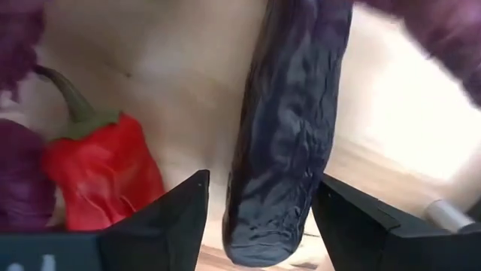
the dark purple eggplant @ (288, 120) distance from fingertips: 37 mm
EE vertical move in image to aim at the red pepper @ (105, 173): up
the red pepper @ (105, 173) side relative to gripper (left/right): left
